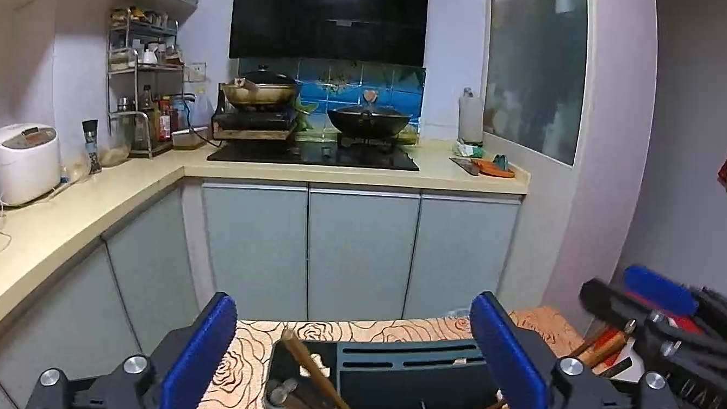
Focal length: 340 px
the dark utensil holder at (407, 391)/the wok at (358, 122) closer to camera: the dark utensil holder
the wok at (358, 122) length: 28.6 cm
